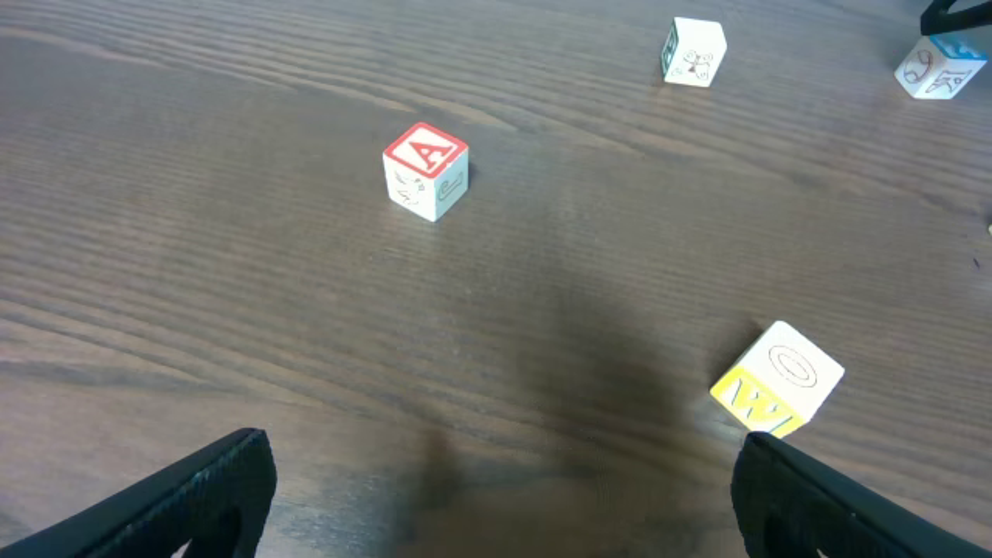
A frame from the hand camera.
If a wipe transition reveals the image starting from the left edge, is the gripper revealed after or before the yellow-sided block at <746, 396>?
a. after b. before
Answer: b
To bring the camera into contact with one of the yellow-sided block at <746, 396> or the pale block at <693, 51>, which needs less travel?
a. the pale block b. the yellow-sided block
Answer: b
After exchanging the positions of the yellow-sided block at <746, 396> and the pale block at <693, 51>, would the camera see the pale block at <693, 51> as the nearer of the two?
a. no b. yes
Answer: b
